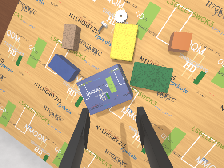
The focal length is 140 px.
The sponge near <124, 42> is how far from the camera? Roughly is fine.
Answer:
37 centimeters
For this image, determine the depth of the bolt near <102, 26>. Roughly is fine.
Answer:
39 centimeters
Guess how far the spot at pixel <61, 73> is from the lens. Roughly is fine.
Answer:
40 centimeters
